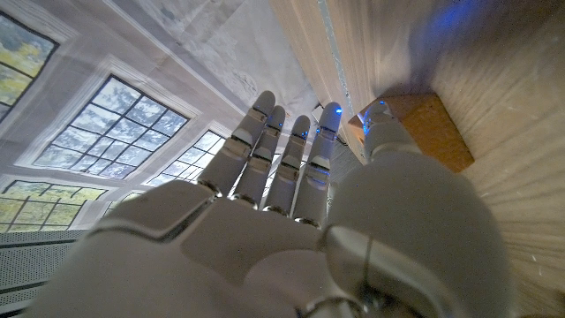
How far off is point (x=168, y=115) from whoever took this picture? approx. 46.5 cm
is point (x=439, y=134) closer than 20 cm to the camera yes
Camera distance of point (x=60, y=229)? approx. 60.8 cm
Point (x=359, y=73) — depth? approx. 21.5 cm
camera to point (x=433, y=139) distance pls approx. 13.1 cm
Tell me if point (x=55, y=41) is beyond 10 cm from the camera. yes
